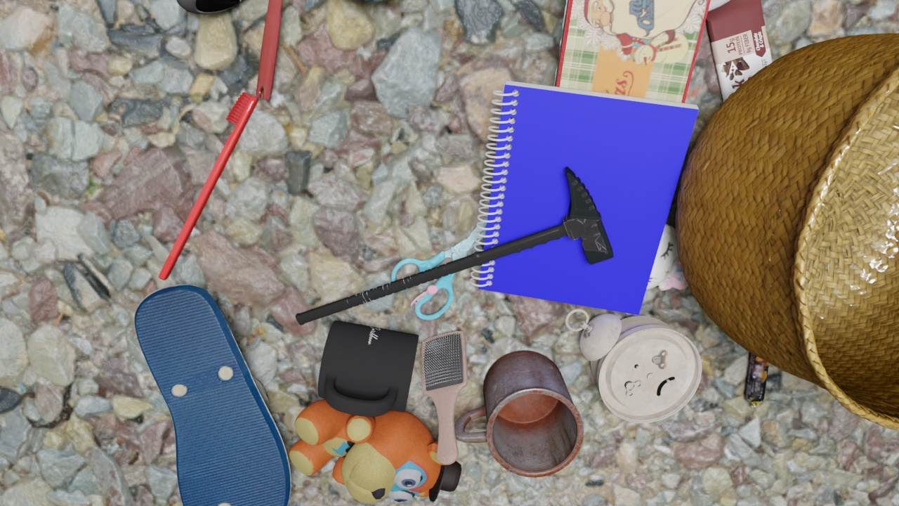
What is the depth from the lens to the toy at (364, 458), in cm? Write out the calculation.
Edge pixels: (291, 446), (461, 471)
True size parallel to the image plane ≈ 17.6 cm
Apparent size = √((461 − 291)² + (471 − 446)²) = 172 px
Focal length ≈ 640 px
Distance from the camera = focal length × true size / apparent size = 640 × 17.6 / 172 = 65.5 cm
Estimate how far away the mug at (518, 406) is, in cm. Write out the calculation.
Edge pixels: (483, 382), (581, 444)
True size parallel to the image plane ≈ 11.6 cm
Apparent size = √((581 − 483)² + (444 − 382)²) = 116 px
Distance from the camera = focal length × true size / apparent size = 640 × 11.6 / 116 = 64.0 cm
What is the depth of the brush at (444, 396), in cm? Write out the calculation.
Edge pixels: (443, 333), (446, 465)
True size parallel to the image plane ≈ 13.0 cm
Apparent size = √((446 − 443)² + (465 − 333)²) = 132 px
Distance from the camera = focal length × true size / apparent size = 640 × 13.0 / 132 = 63.0 cm
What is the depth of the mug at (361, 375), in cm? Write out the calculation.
Edge pixels: (321, 363), (411, 379)
True size parallel to the image plane ≈ 9.0 cm
Apparent size = √((411 − 321)² + (379 − 363)²) = 91 px
Distance from the camera = focal length × true size / apparent size = 640 × 9.0 / 91 = 63.3 cm
